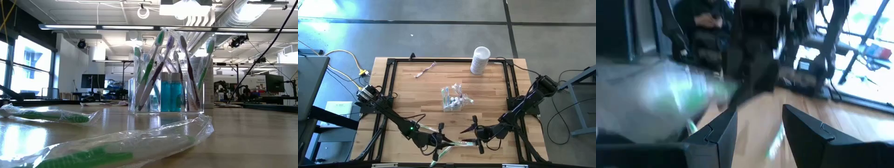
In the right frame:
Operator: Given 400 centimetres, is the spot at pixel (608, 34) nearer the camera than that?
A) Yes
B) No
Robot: A
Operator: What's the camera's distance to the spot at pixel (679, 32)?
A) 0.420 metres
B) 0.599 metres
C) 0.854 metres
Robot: B
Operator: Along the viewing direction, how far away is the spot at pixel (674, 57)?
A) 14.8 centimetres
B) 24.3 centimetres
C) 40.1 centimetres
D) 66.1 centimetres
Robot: D
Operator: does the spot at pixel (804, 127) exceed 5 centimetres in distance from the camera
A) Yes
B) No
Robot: A
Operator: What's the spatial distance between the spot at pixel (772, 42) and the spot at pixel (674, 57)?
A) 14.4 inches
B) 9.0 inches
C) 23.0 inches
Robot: C
